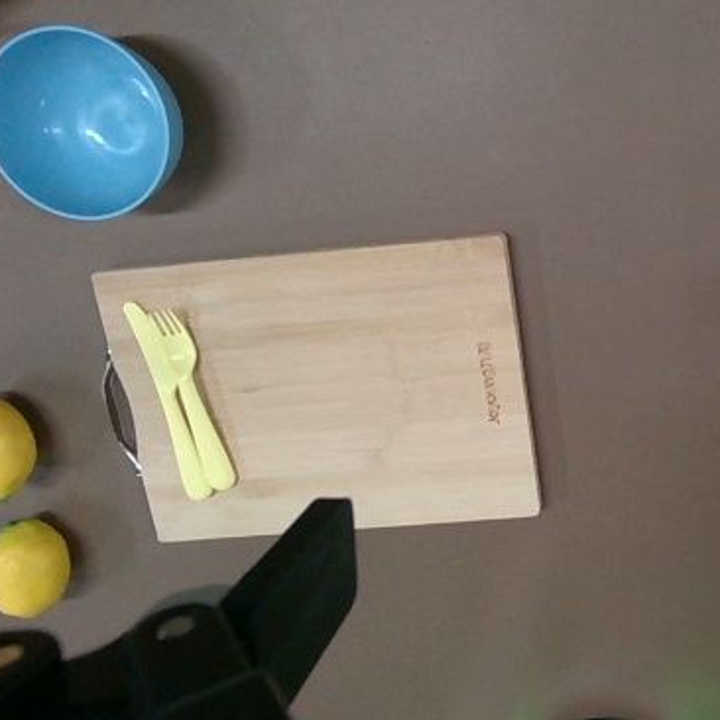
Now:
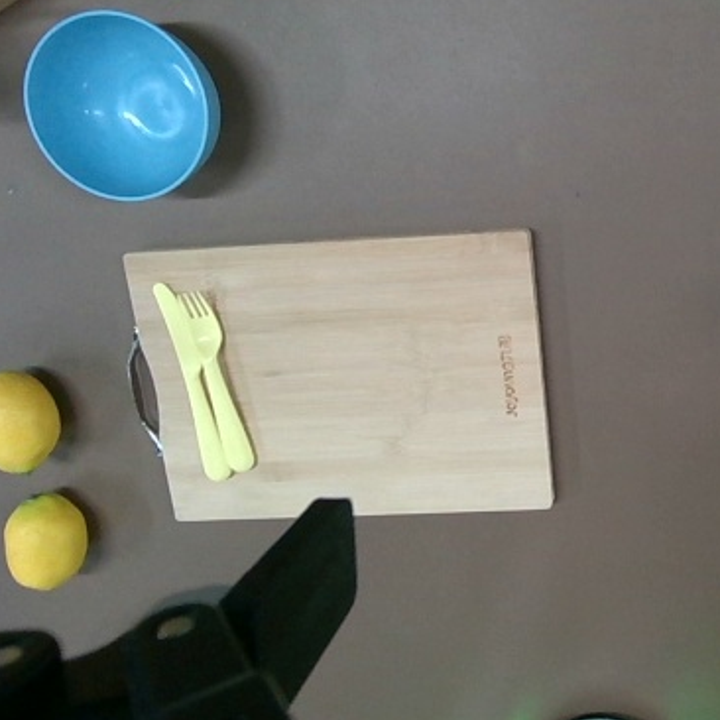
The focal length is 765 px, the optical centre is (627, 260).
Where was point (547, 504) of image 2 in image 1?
[535, 511]
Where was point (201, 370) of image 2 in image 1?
[177, 389]
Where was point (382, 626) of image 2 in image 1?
[373, 640]
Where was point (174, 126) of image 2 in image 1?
[136, 142]
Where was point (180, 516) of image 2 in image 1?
[162, 537]
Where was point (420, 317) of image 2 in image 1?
[396, 327]
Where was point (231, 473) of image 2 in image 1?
[212, 491]
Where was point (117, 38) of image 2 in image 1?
[73, 53]
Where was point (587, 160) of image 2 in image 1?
[560, 161]
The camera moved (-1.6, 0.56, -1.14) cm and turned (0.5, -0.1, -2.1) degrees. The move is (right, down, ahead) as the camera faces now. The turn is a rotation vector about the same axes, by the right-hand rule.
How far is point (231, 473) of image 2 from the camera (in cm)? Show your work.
Match in image 1: (212, 491)
Lens distortion: small
Corrected for the turn = (212, 491) rotated by (-0.5, 0.1, 2.1) degrees = (204, 483)
Disparity in x = 204 − 231 = -27 px
Pixels from centre = 204 − 627 = -423 px
Depth = (focal length × move right − pixels from centre × move ahead) / disparity = (765 × (-1.6) − (-423) × (-1.14)) / (-27) = (-1224 − 482.22) / (-27) = -1706.22 / (-27) = 63.2 cm
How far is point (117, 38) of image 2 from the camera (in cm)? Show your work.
Match in image 1: (73, 53)
Lens distortion: too large to triangulate
Depth ≈ 55.9 cm
